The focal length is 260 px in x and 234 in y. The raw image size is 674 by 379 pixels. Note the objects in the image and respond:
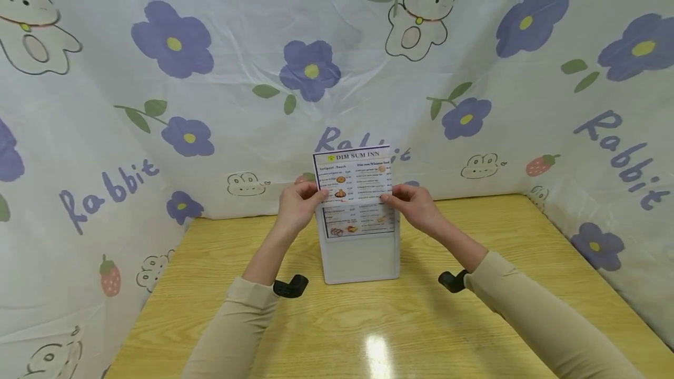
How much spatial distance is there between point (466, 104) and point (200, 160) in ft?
2.017

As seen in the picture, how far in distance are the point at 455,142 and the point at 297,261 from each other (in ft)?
1.643

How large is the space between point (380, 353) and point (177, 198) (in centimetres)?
63.0

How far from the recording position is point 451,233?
0.407m

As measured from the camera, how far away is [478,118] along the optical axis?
1.909ft

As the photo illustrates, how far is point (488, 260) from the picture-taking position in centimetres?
36.6

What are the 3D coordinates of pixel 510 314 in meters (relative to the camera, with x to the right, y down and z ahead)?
(0.215, 0.182, 0.337)

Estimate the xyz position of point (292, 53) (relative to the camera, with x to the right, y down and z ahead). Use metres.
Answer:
(-0.096, -0.271, 0.464)

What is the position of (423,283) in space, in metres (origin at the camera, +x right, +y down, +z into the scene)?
(0.170, 0.228, 0.564)

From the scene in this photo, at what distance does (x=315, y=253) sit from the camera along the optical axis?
25.21 inches

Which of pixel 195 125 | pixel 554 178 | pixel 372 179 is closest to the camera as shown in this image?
pixel 372 179

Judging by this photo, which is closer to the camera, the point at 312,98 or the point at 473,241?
the point at 473,241

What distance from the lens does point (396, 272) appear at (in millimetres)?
569

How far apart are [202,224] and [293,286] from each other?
18.65 inches

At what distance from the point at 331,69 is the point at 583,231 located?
69.3cm

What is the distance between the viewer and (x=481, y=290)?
366 millimetres

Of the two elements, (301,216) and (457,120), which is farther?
(457,120)

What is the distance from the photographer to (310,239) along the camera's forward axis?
67.6cm

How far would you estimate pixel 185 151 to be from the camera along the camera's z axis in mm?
582

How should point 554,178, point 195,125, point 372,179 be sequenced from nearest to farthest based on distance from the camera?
point 372,179
point 195,125
point 554,178

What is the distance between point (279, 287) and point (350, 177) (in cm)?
23.7

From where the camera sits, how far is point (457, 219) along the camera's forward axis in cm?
70.9

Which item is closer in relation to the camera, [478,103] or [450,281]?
[450,281]
